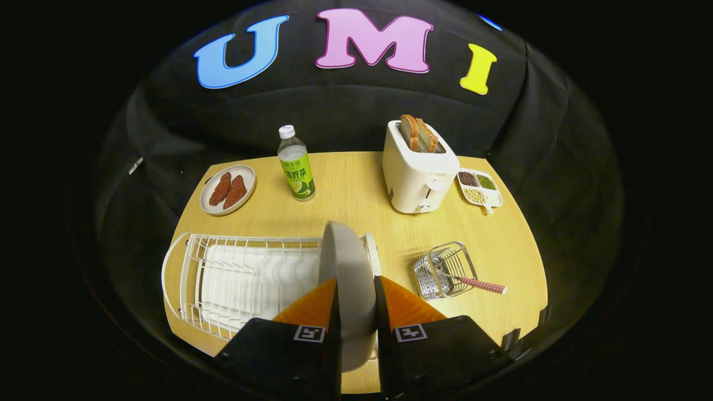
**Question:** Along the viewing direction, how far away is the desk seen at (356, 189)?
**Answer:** 0.478 m

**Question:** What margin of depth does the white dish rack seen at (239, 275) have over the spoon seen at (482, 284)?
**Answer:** 0.090 m

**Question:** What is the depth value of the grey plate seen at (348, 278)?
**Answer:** 0.112 m

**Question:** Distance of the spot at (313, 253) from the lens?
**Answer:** 0.339 m

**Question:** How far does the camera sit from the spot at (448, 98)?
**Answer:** 0.488 m

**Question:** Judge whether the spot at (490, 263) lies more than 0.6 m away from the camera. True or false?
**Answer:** false

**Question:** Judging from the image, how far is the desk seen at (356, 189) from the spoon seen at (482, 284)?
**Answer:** 0.383 m

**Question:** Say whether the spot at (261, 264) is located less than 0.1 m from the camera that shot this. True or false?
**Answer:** false

